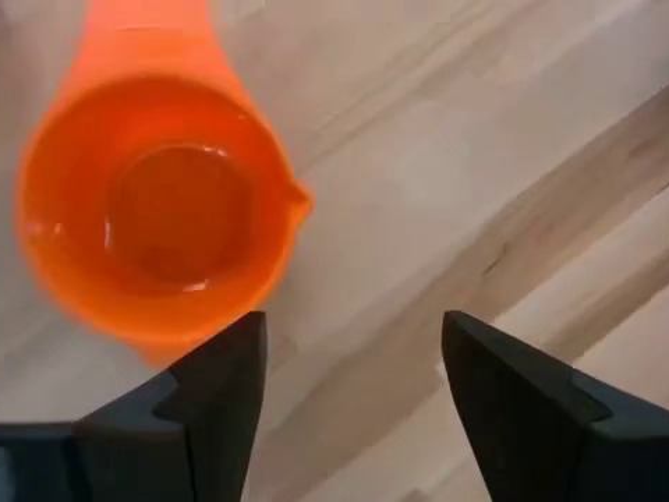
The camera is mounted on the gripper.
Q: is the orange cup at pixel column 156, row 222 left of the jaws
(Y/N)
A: Y
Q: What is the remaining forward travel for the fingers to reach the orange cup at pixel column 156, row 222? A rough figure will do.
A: 0.08 m in the pointing direction.
